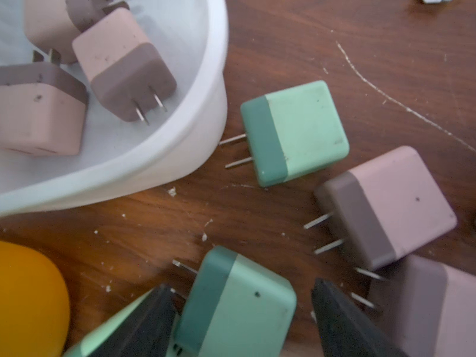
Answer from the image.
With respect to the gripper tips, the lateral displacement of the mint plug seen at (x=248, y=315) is 0.2 in right.
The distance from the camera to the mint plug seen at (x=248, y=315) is 3.7 in.
